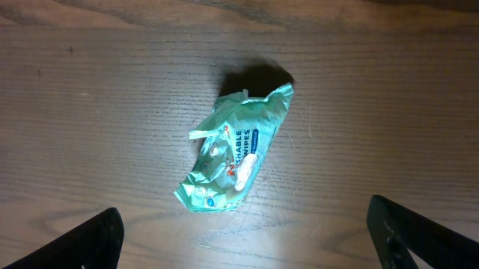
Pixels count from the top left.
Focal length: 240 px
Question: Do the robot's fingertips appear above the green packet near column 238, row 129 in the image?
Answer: no

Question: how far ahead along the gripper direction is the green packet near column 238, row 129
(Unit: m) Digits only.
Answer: 0.077

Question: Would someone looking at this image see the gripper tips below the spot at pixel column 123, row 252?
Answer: no

